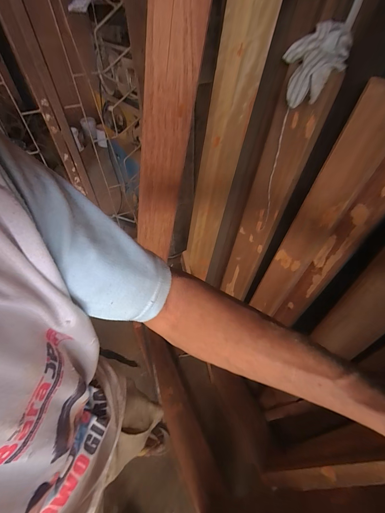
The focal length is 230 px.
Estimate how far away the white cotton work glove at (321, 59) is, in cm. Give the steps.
Edge pixels: (351, 32), (286, 103)
Actual size ~ 23.4 cm
Size in pixels = sqrt((351 - 286)**2 + (103 - 32)**2) = 96 px
Distance from the camera = focal length * actual size / size in pixels = 230 * 23.4 / 96 = 56.1 cm
